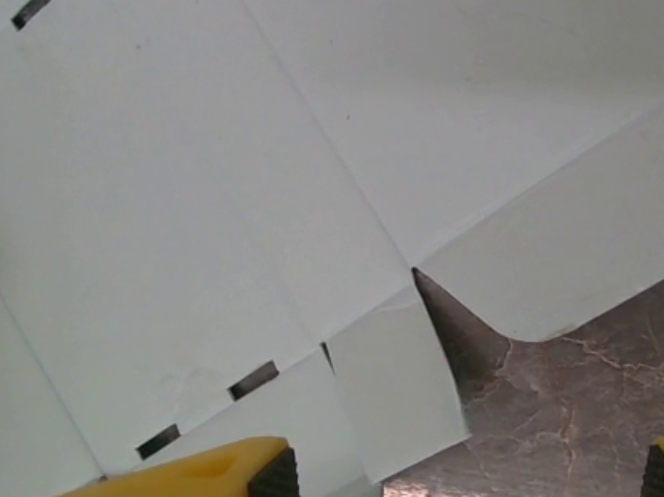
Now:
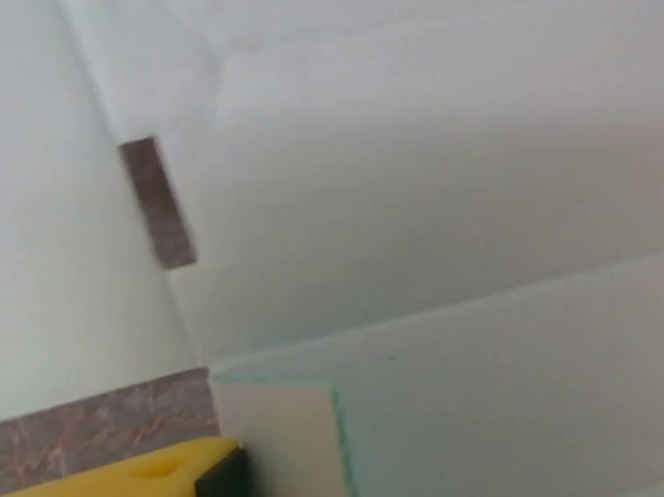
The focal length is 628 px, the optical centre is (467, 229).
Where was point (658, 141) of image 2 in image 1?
[379, 284]
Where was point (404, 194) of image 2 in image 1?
[232, 348]
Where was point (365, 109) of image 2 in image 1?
[192, 293]
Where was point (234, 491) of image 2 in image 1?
on the gripper
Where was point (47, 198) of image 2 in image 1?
[33, 384]
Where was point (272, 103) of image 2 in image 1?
[137, 298]
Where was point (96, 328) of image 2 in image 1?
[89, 463]
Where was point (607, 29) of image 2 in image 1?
[325, 204]
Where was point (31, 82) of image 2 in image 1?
out of view
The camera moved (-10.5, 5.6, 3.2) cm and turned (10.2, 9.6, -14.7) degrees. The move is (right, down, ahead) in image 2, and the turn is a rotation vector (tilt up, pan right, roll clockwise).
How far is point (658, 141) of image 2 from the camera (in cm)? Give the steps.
In image 1: (379, 284)
Lens distortion: small
Corrected for the turn = (379, 284) rotated by (-10.2, -9.6, 14.7) degrees = (238, 363)
Disparity in x = 238 - 658 = -420 px
Pixels from centre = 238 - 467 = -229 px
Depth = (focal length * move right - pixels from centre * move ahead) / disparity = (628 * (-10.5) - (-229) * 3.2) / (-420) = (-6594 - (-732.8)) / (-420) = -5861.2 / (-420) = 14.0 cm
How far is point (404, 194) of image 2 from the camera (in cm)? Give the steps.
In image 1: (232, 348)
Lens distortion: small
Corrected for the turn = (232, 348) rotated by (-10.2, -9.6, 14.7) degrees = (47, 396)
Disparity in x = 47 - 404 = -357 px
Pixels from centre = 47 - 467 = -420 px
Depth = (focal length * move right - pixels from centre * move ahead) / disparity = (628 * (-10.5) - (-420) * 3.2) / (-357) = (-6594 - (-1344)) / (-357) = -5250 / (-357) = 14.7 cm
